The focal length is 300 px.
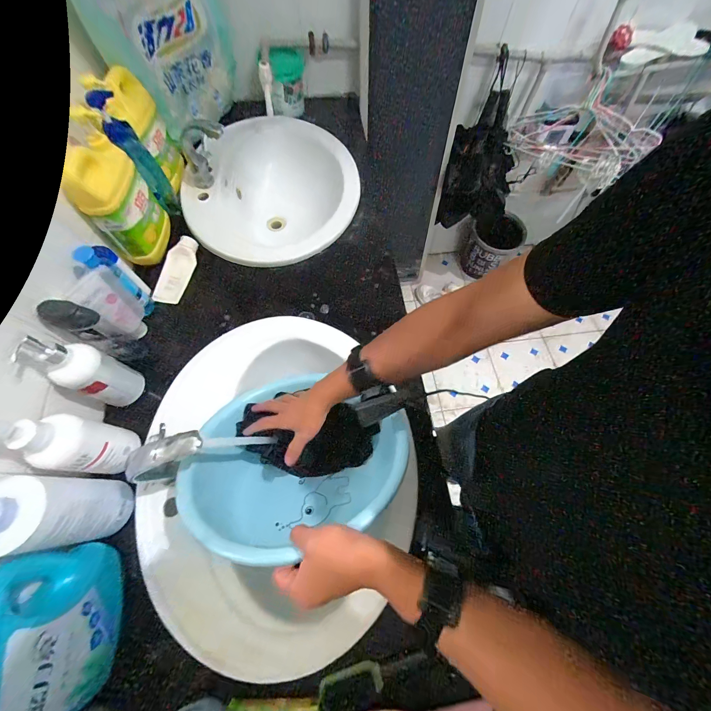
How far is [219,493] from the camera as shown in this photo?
0.478 m

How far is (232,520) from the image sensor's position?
0.454m

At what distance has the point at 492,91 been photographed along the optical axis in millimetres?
1003

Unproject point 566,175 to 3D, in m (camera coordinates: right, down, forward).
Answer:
(0.977, -0.832, 1.398)

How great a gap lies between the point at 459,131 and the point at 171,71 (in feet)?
3.086

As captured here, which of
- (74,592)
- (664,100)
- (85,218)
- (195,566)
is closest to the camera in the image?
(74,592)

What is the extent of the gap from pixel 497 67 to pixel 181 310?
3.837 feet

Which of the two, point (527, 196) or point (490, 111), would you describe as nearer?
point (490, 111)

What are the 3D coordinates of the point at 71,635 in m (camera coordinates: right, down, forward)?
(-0.327, 0.323, 0.349)

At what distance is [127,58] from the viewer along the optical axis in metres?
0.605

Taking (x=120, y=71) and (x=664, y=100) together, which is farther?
(x=664, y=100)

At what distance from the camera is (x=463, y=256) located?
5.425ft

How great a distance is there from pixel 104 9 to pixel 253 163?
356 millimetres

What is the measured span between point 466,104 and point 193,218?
0.991 metres

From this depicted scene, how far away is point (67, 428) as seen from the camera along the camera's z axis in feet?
1.344

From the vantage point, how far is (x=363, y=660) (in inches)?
16.22

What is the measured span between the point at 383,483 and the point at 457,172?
4.046ft

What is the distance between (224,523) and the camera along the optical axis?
1.464ft

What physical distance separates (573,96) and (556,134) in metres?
0.105

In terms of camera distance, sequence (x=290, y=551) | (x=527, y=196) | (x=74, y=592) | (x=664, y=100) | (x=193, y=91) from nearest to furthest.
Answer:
(x=290, y=551), (x=74, y=592), (x=193, y=91), (x=664, y=100), (x=527, y=196)

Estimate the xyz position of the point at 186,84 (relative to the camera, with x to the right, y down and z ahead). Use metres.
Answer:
(-0.421, -0.676, 0.754)

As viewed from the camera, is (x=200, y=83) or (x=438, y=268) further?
(x=438, y=268)

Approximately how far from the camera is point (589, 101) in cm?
98.1
